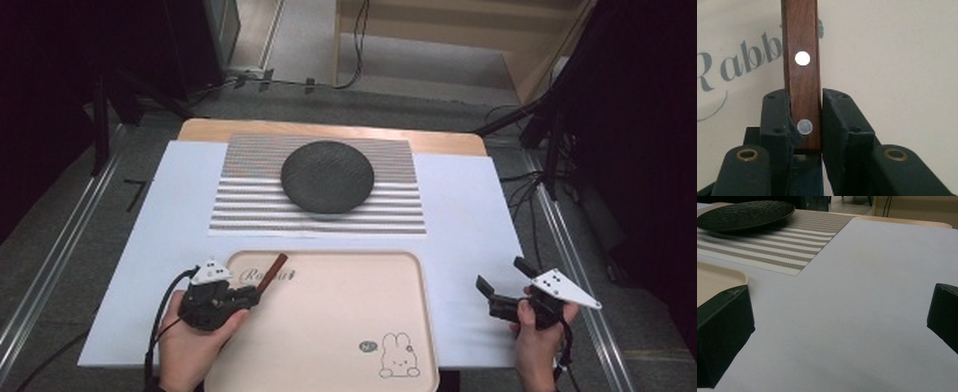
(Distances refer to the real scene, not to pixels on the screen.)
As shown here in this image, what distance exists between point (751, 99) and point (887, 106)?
75mm

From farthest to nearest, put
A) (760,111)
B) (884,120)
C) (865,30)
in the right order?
(865,30)
(884,120)
(760,111)

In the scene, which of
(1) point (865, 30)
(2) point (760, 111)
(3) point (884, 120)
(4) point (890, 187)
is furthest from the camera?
(1) point (865, 30)

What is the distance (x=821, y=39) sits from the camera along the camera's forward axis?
0.525ft

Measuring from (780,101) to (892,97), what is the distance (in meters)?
0.087

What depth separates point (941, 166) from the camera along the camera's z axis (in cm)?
15.5

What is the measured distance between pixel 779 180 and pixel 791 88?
1.34 inches

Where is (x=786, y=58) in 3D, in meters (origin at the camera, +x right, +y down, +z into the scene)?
(-0.015, -0.014, 0.097)

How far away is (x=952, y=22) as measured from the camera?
213mm

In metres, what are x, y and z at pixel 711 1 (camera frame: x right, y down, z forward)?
(-0.063, -0.052, 0.140)

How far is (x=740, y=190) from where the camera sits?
0.187ft

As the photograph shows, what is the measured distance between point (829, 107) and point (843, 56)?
0.075 m

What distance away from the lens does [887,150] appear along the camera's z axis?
0.079 metres

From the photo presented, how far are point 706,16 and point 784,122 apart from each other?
0.090m

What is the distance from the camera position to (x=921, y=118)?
0.163m

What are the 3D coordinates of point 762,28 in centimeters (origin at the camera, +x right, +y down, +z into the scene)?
(-3.6, -3.8, 14.7)

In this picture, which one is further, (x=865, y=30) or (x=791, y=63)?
(x=865, y=30)

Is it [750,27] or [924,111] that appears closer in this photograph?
[750,27]

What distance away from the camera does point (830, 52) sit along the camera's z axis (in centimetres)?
15.9

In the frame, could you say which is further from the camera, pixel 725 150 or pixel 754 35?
pixel 754 35

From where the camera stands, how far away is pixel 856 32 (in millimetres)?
173

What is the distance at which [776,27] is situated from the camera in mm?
151
